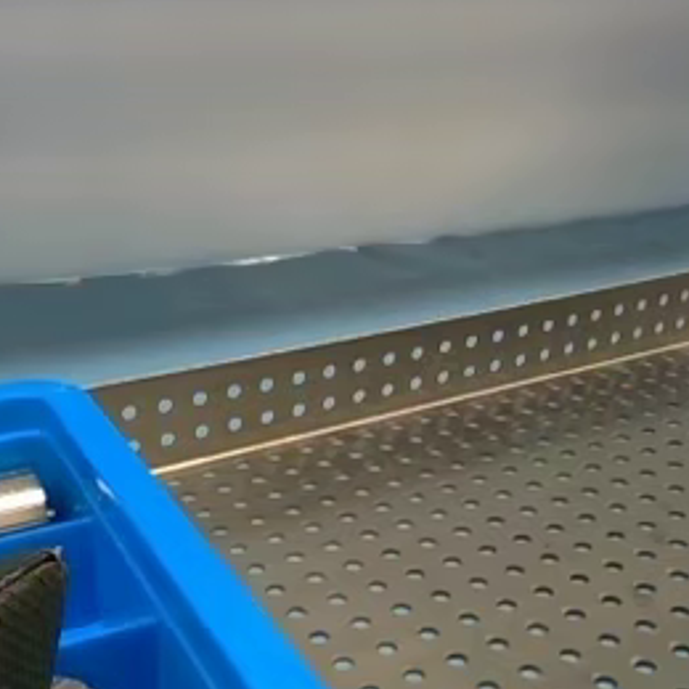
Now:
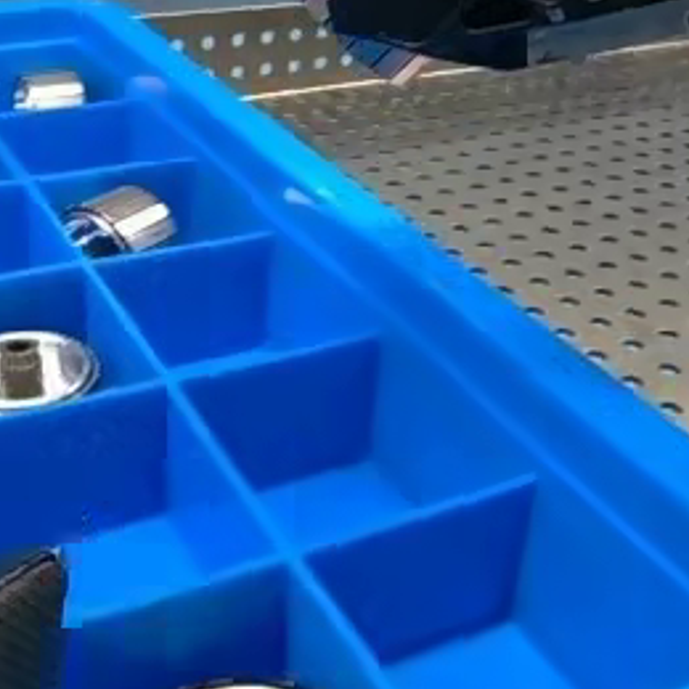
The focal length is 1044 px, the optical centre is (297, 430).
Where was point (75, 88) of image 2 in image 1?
[35, 497]
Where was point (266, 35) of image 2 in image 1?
[265, 383]
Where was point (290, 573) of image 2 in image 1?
out of view
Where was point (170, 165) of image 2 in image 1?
[126, 633]
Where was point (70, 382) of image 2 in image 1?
out of view
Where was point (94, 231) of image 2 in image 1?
out of view
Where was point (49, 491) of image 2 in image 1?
out of view
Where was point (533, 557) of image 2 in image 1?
out of view
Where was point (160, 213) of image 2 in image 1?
out of view
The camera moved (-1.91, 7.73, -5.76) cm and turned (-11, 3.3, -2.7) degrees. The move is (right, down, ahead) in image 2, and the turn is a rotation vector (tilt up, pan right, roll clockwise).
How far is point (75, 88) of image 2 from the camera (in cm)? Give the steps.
Match in image 1: (35, 497)
Lens distortion: small
Without the rotation = (35, 497) rotated by (11, -3.3, 2.7) degrees = (-30, 281)
Shift in y = 281 − 88 = 193 px
Pixels from centre = 281 − 430 = -149 px
Depth = (focal length × move down − pixels from centre × move ahead) / shift = (1044 × 7.73 − (-149) × (-5.76)) / 193 = (8070.12 − 858.24) / 193 = 7211.88 / 193 = 37.4 cm
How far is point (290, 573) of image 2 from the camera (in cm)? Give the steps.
Match in image 1: out of view, so can't triangulate
Depth ≈ 17.5 cm
